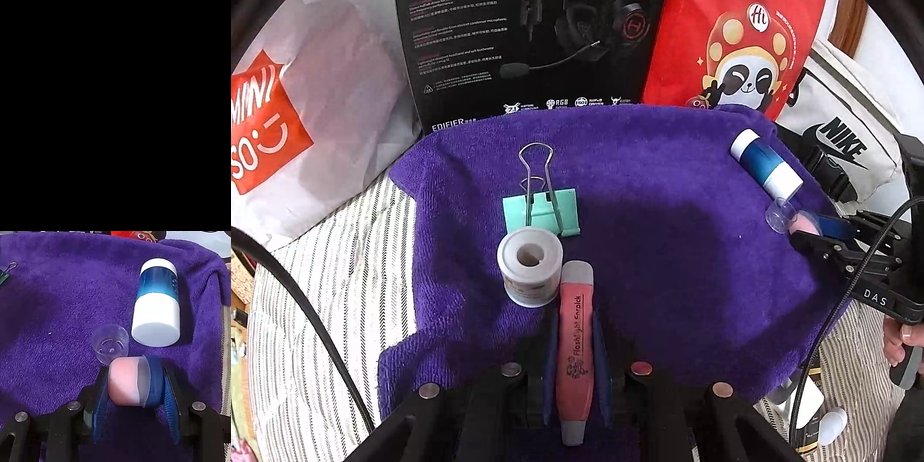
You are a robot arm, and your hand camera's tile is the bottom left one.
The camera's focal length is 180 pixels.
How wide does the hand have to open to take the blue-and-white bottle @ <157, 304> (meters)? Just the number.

0.033

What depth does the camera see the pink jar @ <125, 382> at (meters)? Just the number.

0.104

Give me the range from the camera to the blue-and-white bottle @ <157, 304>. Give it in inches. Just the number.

4.8

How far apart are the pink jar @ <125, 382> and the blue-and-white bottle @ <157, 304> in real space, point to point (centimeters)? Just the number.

5.7

